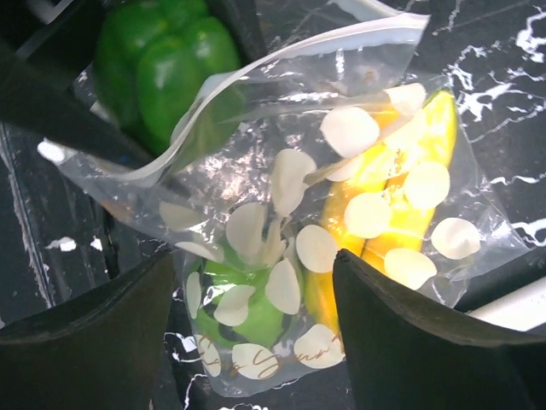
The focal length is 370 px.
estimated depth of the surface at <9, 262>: 32.3 cm
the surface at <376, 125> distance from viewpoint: 17.3 cm
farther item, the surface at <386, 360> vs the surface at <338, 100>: the surface at <338, 100>
